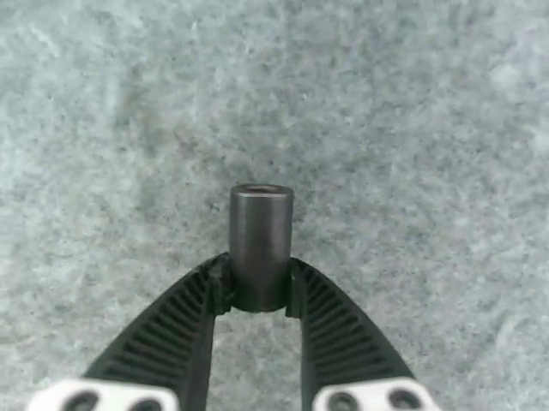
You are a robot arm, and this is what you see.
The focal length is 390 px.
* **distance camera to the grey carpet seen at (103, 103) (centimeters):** 12.7
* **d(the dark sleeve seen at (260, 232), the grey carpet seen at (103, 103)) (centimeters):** 6.8
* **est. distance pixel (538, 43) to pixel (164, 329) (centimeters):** 13.5
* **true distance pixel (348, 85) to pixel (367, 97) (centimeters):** 0.7
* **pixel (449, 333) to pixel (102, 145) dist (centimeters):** 13.4
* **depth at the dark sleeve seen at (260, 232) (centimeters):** 11.1
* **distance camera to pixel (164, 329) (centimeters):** 9.2
